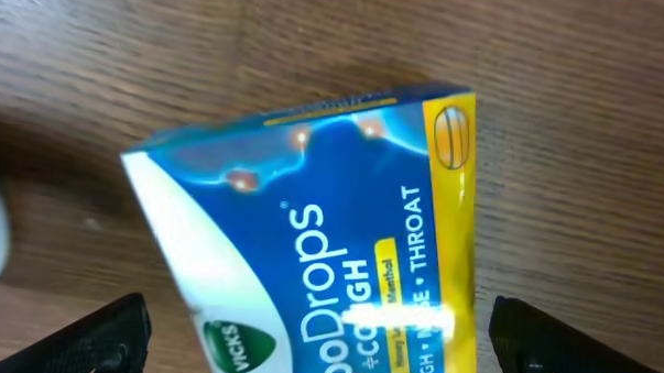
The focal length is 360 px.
The distance from the camera to the spot at (x=472, y=282) is 9.7 centimetres.
Relative to the camera, the spot at (x=229, y=187) sits at a depth of 8.1 centimetres.
Between the spot at (x=248, y=139) and the spot at (x=504, y=241), the distance is 9.8 centimetres.
The spot at (x=199, y=156) lies at roughly 7.9 centimetres from the camera.
In the real scene, the spot at (x=472, y=282) and the spot at (x=8, y=32) are separated by 14.1 centimetres, point to point.
